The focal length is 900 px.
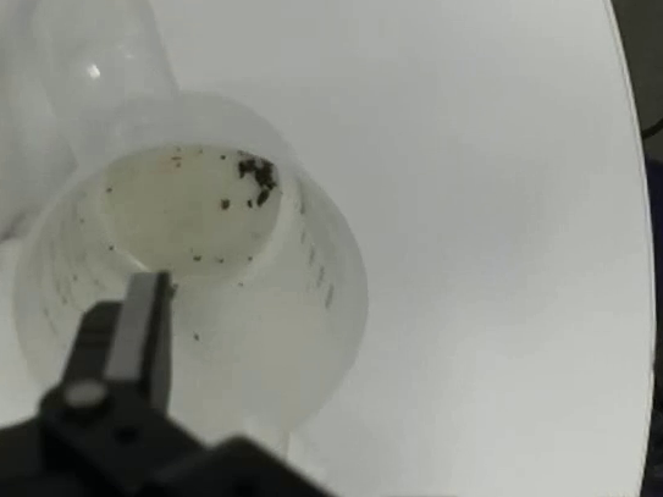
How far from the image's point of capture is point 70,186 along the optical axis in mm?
273

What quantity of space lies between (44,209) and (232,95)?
0.071 meters

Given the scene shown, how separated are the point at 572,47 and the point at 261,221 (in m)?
0.112

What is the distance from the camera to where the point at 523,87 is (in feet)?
0.951

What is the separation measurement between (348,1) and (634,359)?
16.2 cm

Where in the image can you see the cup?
(315,266)

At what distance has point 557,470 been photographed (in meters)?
0.345

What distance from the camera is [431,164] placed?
0.973ft

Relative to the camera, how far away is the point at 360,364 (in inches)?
12.70

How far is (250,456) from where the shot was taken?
9.7cm

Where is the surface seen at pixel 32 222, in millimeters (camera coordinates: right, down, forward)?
(-97, -8, 283)

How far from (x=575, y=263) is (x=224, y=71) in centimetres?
13.6

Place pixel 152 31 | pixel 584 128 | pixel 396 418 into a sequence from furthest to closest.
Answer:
pixel 396 418
pixel 584 128
pixel 152 31

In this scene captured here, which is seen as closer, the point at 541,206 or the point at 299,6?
the point at 299,6

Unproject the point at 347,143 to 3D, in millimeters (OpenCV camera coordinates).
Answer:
(5, -34, 291)

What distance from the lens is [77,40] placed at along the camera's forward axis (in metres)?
0.268

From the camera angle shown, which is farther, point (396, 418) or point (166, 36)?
point (396, 418)

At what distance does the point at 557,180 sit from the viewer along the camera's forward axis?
0.993ft
